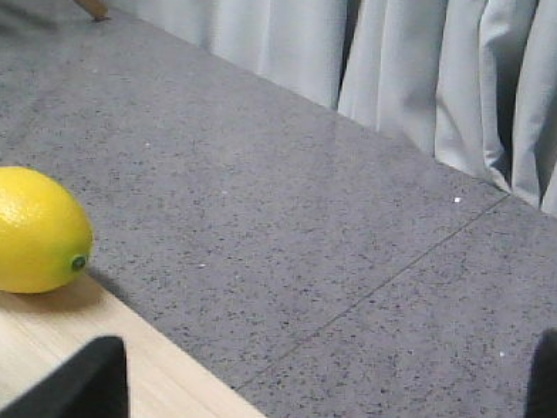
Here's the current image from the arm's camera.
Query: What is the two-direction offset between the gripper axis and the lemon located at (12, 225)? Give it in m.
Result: left by 0.162 / down by 0.068
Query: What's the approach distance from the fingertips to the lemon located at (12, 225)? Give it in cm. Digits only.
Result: 22.7
